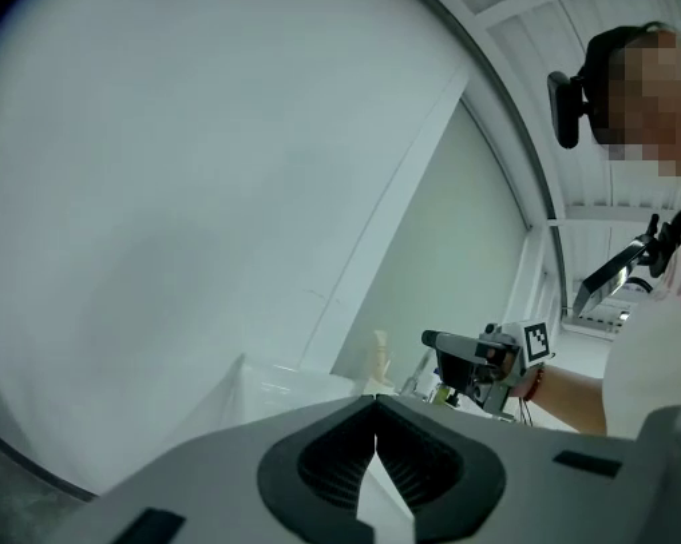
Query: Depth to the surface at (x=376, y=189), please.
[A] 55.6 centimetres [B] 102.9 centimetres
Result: [A]
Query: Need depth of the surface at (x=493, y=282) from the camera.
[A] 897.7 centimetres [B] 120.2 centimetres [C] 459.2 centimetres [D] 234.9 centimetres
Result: [B]
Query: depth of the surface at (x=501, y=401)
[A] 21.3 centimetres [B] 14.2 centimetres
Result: [A]
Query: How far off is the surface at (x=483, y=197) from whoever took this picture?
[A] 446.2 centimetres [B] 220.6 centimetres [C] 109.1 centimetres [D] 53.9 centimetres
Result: [C]
